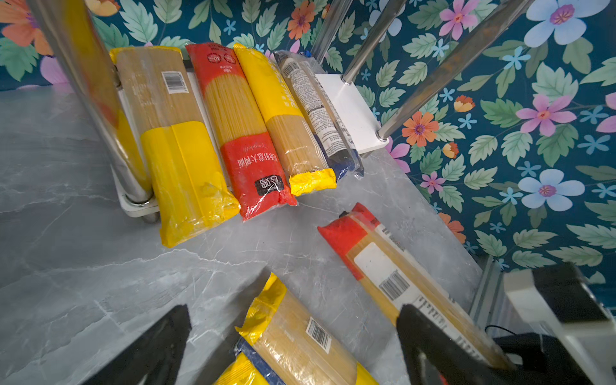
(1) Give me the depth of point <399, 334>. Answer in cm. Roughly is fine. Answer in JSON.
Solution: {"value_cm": 10}
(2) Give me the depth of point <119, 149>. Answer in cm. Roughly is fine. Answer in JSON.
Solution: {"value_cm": 17}
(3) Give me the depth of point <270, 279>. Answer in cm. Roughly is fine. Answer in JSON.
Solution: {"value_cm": 31}
